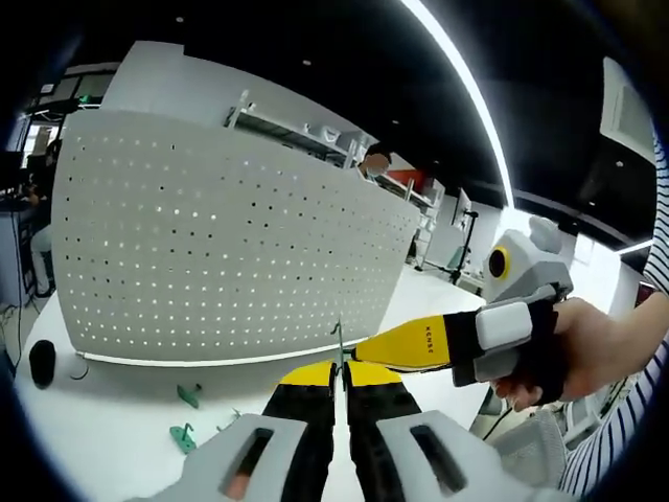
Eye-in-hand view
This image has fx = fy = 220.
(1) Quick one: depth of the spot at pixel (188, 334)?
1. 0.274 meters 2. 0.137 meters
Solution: 1. 0.274 meters
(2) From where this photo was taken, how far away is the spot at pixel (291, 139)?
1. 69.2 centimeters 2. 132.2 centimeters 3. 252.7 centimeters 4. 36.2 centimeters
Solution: 3. 252.7 centimeters
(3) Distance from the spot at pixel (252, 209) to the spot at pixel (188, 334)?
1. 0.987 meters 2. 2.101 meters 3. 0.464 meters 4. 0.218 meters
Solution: 4. 0.218 meters
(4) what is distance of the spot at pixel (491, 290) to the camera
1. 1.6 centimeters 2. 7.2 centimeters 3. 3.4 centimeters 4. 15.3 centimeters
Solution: 4. 15.3 centimeters
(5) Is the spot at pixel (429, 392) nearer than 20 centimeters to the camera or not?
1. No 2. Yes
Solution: 1. No
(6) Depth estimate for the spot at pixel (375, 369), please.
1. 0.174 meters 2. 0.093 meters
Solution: 2. 0.093 meters
